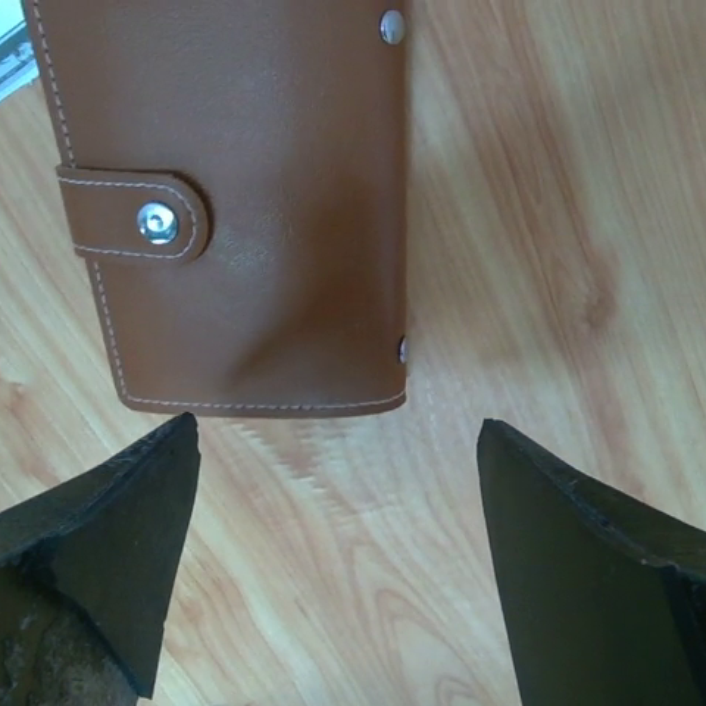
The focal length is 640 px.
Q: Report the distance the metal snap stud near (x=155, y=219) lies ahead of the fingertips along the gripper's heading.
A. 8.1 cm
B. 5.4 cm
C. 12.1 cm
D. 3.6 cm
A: D
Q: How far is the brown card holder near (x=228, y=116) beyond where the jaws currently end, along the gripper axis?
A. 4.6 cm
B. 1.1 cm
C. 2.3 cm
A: A
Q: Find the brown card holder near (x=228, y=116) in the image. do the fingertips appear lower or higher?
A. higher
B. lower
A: B
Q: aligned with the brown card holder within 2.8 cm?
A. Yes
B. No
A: B
